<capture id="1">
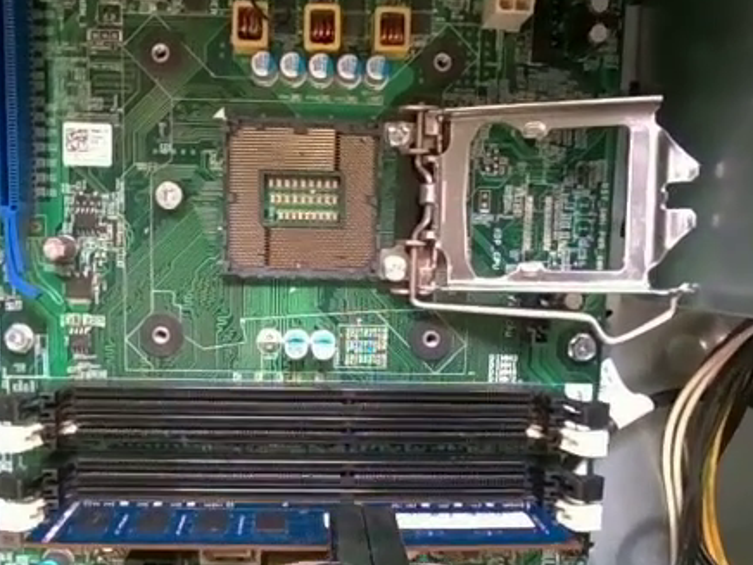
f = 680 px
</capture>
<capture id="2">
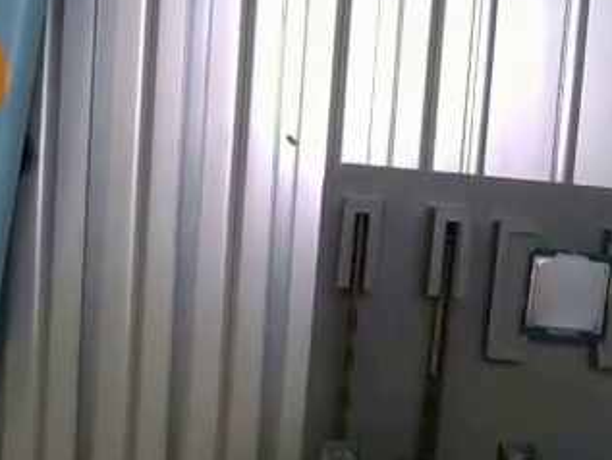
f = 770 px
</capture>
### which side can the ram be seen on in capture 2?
right

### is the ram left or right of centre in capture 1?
left

